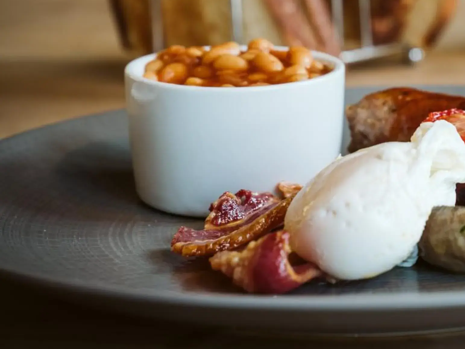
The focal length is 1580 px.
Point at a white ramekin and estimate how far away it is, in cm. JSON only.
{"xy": [229, 135], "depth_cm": 49.7}
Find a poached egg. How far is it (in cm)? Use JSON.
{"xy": [377, 202], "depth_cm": 43.0}
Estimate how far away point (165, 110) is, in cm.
49.8
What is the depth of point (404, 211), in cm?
43.1
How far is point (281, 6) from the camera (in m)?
0.672
